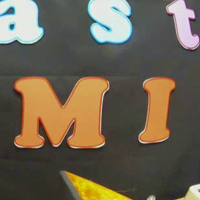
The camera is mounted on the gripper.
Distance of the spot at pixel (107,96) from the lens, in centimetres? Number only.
85.1
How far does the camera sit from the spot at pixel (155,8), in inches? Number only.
35.3
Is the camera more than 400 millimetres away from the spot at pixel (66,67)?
yes
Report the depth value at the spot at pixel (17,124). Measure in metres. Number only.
0.781
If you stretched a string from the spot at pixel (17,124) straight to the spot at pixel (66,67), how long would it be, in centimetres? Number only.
32.3
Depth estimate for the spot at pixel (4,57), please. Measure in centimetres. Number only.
74.9
